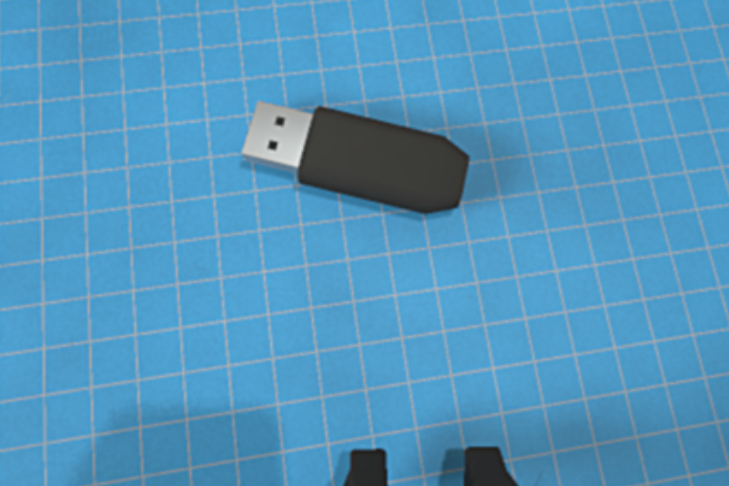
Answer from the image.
Q1. Say the move that gets the fingers lined up with the plug at pixel (359, 157).
A1. You point straight at the plug at pixel (359, 157) after moving 0.4 inches to the left and 2.1 inches up.

Q2. How far is the spot at (719, 395) from where the fingertips are?
A2. The spot at (719, 395) sits 2.5 inches from the gripper's fingertips.

Q3. Sideways distance, fingertips to the spot at (352, 56)?
A3. Centering the tool tip on the spot at (352, 56) calls for a sideways translation of 0.5 inches to the left.

